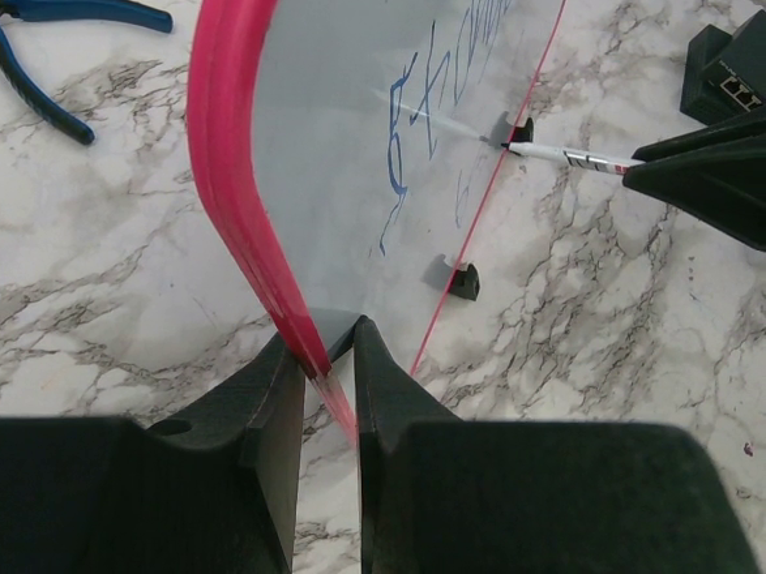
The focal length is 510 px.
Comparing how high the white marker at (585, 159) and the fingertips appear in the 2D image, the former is higher.
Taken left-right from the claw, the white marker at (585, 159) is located 14 cm to the right.
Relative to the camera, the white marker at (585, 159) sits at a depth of 30 cm.
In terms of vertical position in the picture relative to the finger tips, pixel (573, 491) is further down.
